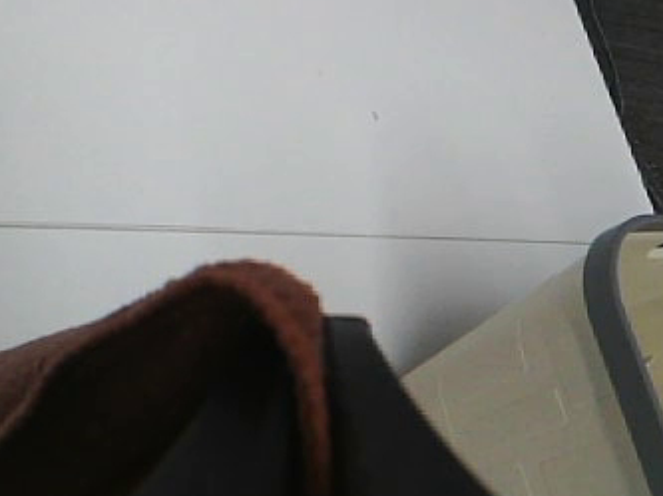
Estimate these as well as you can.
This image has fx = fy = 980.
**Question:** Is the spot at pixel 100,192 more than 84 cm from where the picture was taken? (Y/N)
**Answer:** N.

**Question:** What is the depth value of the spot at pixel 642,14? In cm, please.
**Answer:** 246.2 cm.

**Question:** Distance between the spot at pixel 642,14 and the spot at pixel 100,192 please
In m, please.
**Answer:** 2.178 m.

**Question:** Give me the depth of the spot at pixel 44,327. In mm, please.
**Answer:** 519 mm.

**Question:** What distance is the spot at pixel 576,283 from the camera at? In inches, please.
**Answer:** 18.2 in.

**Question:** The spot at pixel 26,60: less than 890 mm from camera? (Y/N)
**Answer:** Y.

